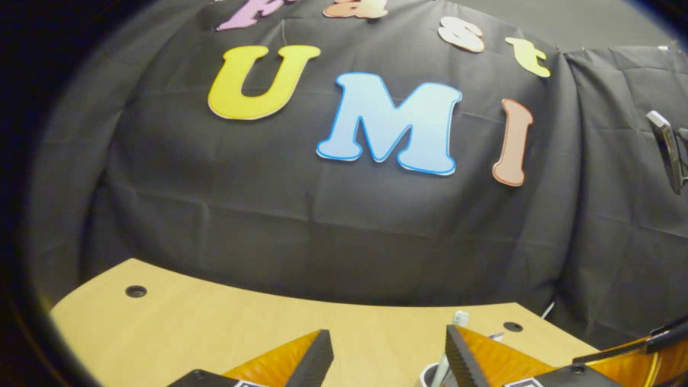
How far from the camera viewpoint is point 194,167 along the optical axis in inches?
25.97

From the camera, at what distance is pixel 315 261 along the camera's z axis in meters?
0.693

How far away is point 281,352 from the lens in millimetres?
96

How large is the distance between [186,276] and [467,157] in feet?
3.154

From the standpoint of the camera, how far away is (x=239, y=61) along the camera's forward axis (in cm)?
69.6

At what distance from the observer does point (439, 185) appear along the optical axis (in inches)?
27.43

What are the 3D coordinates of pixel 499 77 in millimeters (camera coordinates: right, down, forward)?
(564, -547, 712)

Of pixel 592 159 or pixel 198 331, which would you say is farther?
pixel 592 159

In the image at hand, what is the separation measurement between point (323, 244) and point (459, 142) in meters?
0.557

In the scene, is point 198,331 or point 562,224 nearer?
point 198,331

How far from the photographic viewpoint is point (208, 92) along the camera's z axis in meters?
0.682

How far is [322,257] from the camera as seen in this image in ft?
2.275

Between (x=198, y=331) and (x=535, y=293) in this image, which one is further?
(x=535, y=293)

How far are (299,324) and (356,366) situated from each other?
0.599ft

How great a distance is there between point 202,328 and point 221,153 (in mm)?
537

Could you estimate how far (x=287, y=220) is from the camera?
688 millimetres

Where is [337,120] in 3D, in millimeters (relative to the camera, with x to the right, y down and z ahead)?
(-27, -246, 696)

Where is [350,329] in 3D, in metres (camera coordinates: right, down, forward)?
(0.001, 0.341, 0.465)

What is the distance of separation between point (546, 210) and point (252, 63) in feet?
4.047

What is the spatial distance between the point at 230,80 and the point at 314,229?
0.646m

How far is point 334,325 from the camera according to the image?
47.5cm
